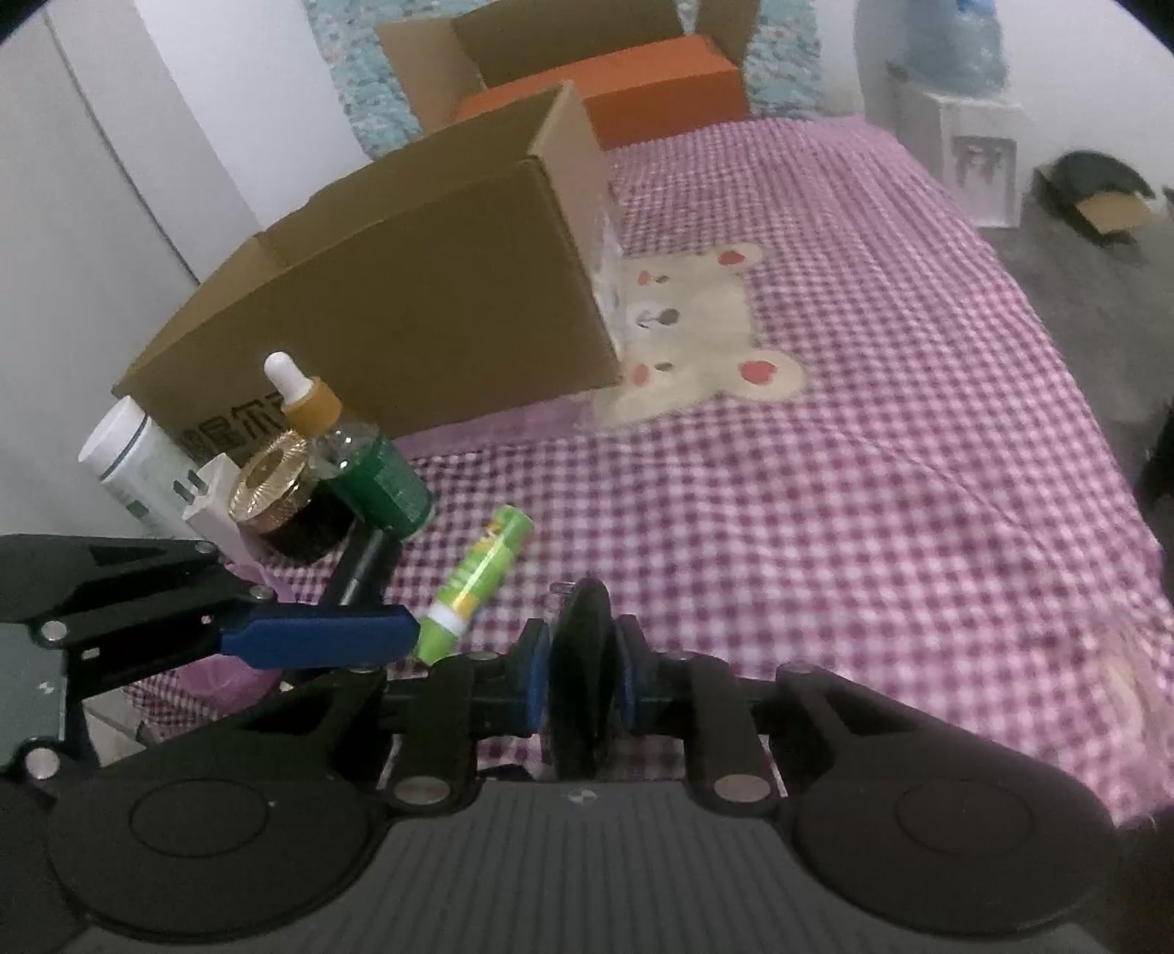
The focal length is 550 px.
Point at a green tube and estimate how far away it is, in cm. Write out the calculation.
Location: (481, 577)
Edge pixels: (420, 661), (521, 511)
Apparent size = √((521 − 420)² + (661 − 511)²) = 181 px
Physical size ≈ 6.5 cm
Depth = focal length × physical size ÷ apparent size = 550 × 6.5 ÷ 181 = 19.8 cm
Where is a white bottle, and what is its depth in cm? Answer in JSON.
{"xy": [135, 462], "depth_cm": 22.7}
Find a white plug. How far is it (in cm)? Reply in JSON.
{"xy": [211, 507], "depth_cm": 23.2}
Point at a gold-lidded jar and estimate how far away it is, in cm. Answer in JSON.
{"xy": [275, 488], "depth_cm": 21.7}
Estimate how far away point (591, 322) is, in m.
0.22
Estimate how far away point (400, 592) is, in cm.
21.1
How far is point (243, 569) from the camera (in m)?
0.22
